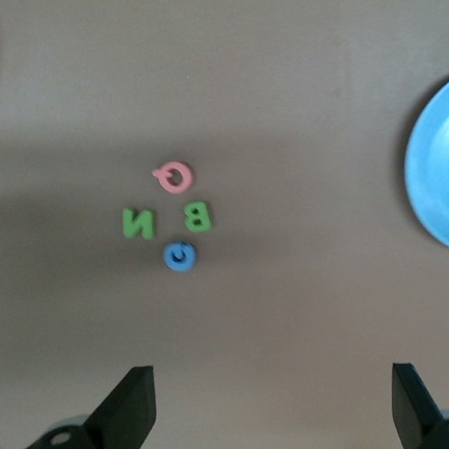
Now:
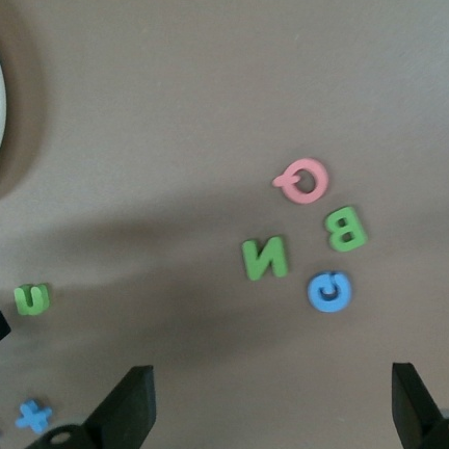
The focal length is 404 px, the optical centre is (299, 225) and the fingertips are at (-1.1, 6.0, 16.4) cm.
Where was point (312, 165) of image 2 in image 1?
[182, 168]
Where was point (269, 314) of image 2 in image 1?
[134, 263]
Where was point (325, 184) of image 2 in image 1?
[189, 183]
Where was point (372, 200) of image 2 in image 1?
[220, 201]
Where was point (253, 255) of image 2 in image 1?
[129, 219]
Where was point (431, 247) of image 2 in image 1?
[256, 242]
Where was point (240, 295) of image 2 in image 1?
[115, 246]
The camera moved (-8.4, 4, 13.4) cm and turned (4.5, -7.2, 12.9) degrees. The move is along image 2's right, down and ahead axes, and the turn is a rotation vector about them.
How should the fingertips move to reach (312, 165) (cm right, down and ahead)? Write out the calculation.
Match in image 1: (182, 168)
Lens distortion: small
With the camera's turn undone = (182, 168) rotated by (-4.5, 7.2, -12.9) degrees = (230, 222)
Parallax in x = 230 - 312 = -82 px
Pixels from centre = 230 - 299 = -69 px
Depth = (focal length * move right - pixels from centre * move ahead) / parallax = (404 * (-8.4) - (-69) * 13.4) / (-82) = (-3393.6 - (-924.6)) / (-82) = -2469 / (-82) = 30.1 cm
Right of the camera = (x - centre x) * depth / focal length = (312 - 299) * 30.1 / 404 = 1.0 cm
Down from the camera = (y - centre y) * depth / focal length = (165 - 225) * 30.1 / 404 = -4.5 cm
Offset = (right, down, depth) - fingertips = (1.0, -4.5, 30.1) - (-1.1, 6.0, 16.4) = (2.1, -10.5, 13.7) cm
If I closed now, would that point be between the fingertips? no
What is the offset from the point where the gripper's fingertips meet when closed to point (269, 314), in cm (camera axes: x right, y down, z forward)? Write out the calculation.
Match in image 1: (134, 263)
Lens distortion: small
With the camera's turn undone = (134, 263) rotated by (-4.5, 7.2, -12.9) degrees = (204, 322)
Parallax in x = 204 - 269 = -65 px
Pixels from centre = 204 - 299 = -95 px
Depth = (focal length * move right - pixels from centre * move ahead) / parallax = (404 * (-8.4) - (-95) * 13.4) / (-65) = (-3393.6 - (-1273)) / (-65) = -2120.6 / (-65) = 32.6 cm
Right of the camera = (x - centre x) * depth / focal length = (269 - 299) * 32.6 / 404 = -2.4 cm
Down from the camera = (y - centre y) * depth / focal length = (314 - 225) * 32.6 / 404 = 7.2 cm
Offset = (right, down, depth) - fingertips = (-2.4, 7.2, 32.6) - (-1.1, 6.0, 16.4) = (-1.3, 1.2, 16.2) cm
If I closed now, would that point be between the fingertips? no
